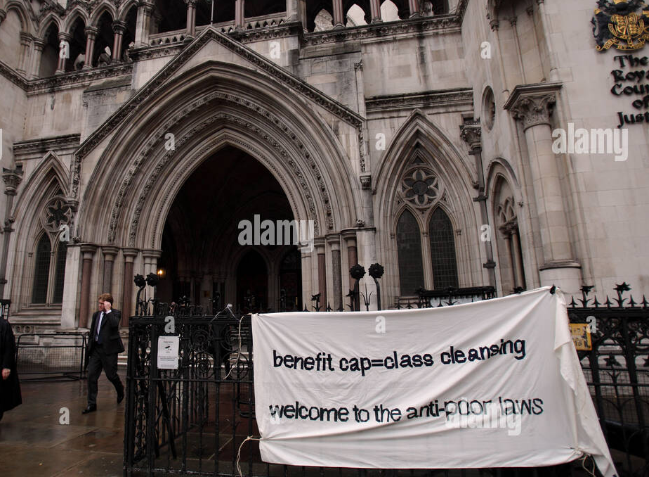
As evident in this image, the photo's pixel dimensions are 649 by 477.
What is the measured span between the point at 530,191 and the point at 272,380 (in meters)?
8.18

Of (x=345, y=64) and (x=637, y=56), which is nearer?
(x=637, y=56)

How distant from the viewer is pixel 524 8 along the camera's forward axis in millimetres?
10443

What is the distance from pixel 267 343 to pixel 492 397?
2.08 m

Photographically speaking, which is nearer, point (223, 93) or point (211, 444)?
point (211, 444)

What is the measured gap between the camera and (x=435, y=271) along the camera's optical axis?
1334cm

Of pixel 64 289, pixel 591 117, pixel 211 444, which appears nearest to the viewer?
pixel 211 444

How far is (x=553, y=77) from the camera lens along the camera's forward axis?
948 cm

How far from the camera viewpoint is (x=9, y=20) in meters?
16.2

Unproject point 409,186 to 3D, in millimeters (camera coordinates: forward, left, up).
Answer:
(13858, -2774, 1715)

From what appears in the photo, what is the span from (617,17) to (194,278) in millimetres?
17651

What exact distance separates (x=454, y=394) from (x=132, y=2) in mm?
20057

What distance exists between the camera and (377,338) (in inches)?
145

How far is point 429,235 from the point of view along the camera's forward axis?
1355 cm

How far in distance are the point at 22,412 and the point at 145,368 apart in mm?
3959

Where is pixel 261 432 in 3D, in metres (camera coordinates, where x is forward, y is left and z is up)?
(3.54, 0.61, -1.86)

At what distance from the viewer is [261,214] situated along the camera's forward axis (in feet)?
68.9

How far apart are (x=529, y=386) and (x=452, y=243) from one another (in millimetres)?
10171

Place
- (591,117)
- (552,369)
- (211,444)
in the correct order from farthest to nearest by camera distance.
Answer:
(591,117), (211,444), (552,369)

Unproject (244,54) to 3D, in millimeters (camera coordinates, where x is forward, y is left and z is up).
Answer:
(13824, 2910, 6362)

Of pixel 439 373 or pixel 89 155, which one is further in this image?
pixel 89 155

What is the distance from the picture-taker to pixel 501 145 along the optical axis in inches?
437

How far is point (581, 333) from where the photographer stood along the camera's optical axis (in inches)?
152
